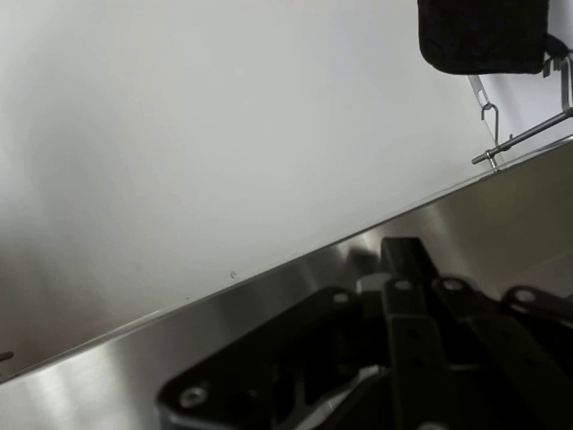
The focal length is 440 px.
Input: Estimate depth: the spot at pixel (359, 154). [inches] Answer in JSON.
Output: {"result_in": 26.0}
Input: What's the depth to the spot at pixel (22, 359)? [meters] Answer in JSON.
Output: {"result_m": 0.607}
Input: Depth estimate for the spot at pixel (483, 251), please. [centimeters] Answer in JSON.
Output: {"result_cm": 19.3}
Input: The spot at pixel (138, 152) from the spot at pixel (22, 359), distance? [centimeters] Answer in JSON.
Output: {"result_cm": 31.4}
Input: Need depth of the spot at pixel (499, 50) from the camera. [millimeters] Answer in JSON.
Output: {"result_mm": 486}
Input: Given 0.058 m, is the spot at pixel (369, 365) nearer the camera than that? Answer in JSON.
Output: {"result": false}
